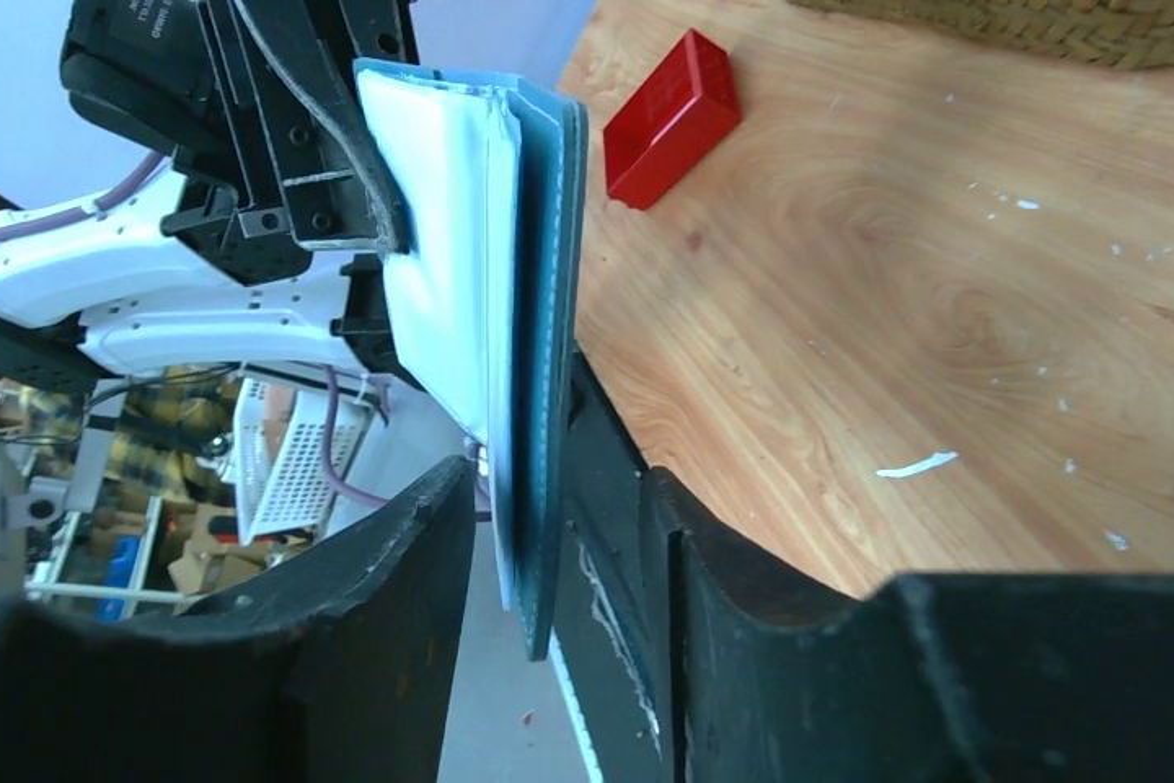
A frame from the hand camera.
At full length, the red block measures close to 11.1 centimetres.
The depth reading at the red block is 41.7 centimetres.
